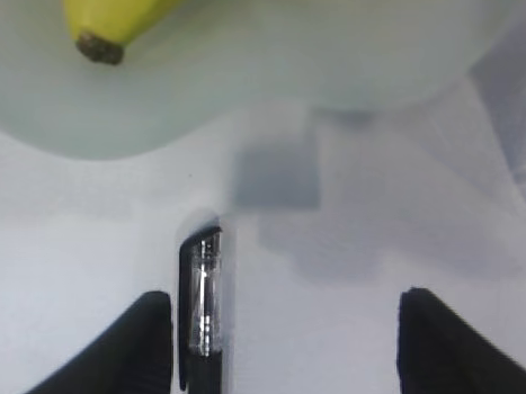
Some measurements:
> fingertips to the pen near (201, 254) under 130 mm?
yes
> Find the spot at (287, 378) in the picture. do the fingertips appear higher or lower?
higher
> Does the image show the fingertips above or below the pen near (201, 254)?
below
